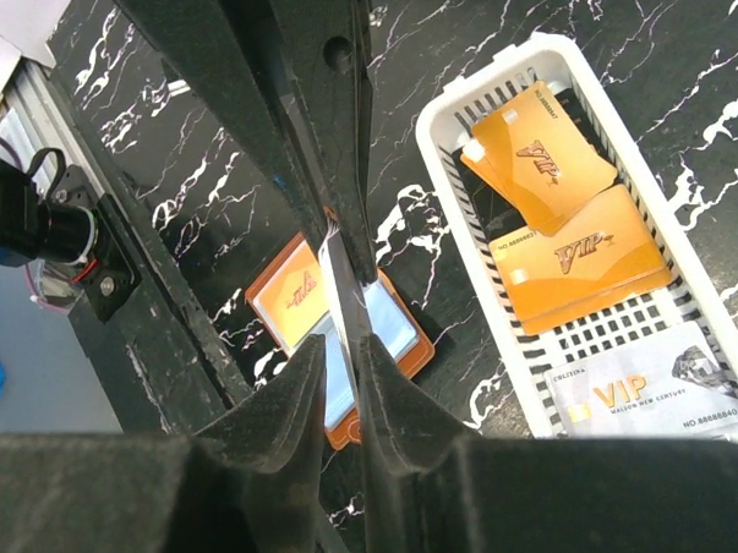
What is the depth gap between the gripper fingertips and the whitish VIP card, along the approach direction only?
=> ~52 mm.
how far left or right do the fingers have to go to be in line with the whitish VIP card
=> 167 mm right.
